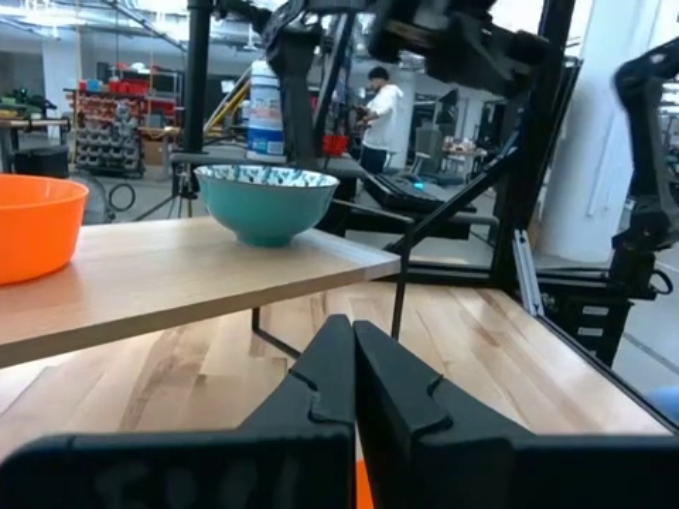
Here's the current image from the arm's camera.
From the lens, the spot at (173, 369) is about 42.6 centimeters away.
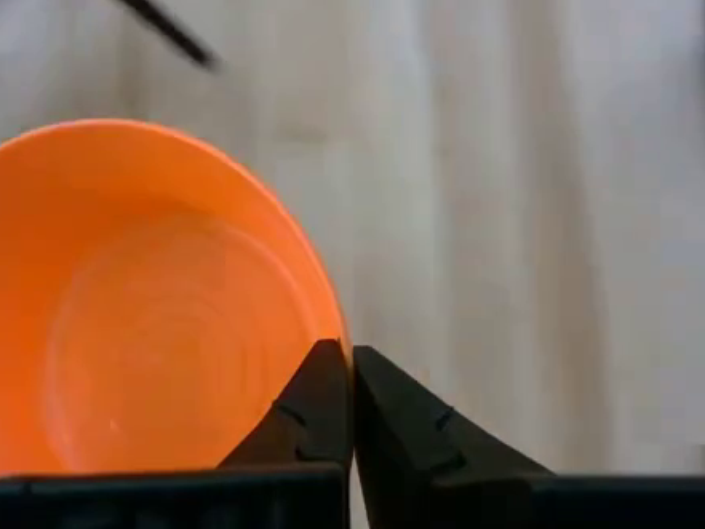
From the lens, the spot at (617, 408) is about 28.2 centimeters away.
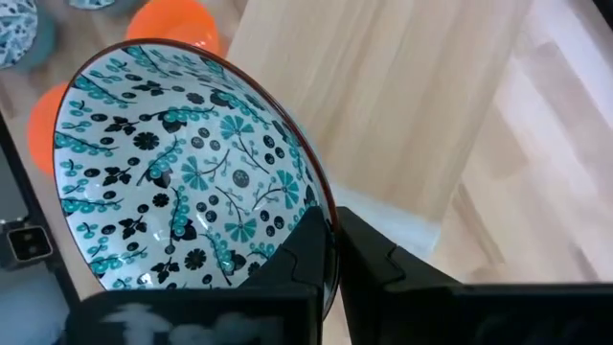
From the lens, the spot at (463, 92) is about 27.7 centimeters away.
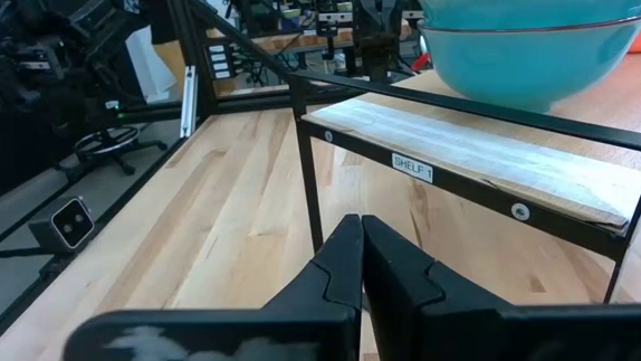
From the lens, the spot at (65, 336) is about 30.6 centimeters away.
